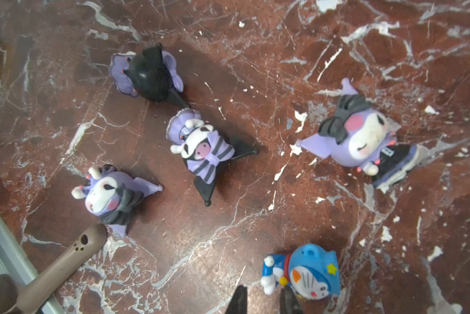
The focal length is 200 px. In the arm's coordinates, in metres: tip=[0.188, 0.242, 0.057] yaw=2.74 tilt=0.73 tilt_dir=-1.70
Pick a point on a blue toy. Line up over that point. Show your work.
Blue toy: at (310, 275)
Where the gripper would land: (271, 278)
Gap right in the picture ≈ 0.024 m
Gap up in the picture ≈ 0.005 m
Picture right, in the arm's axes = (cos(yaw), sin(yaw)) = (cos(2.74), sin(2.74)) = (-0.920, 0.391)
Picture up, in the arm's axes = (-sin(yaw), cos(yaw)) = (-0.391, -0.920)
Move = gap right × picture right + gap up × picture up = 0.024 × (-0.920, 0.391) + 0.005 × (-0.391, -0.920) = (-0.024, 0.005) m
Goal = tip + move = (0.188, 0.242) + (-0.024, 0.005) = (0.164, 0.247) m
Length of the move = √((-0.024)² + 0.005²) = 0.025 m
Lined up before the move (within 0.02 m)? 0.025 ≥ 0.02, so no
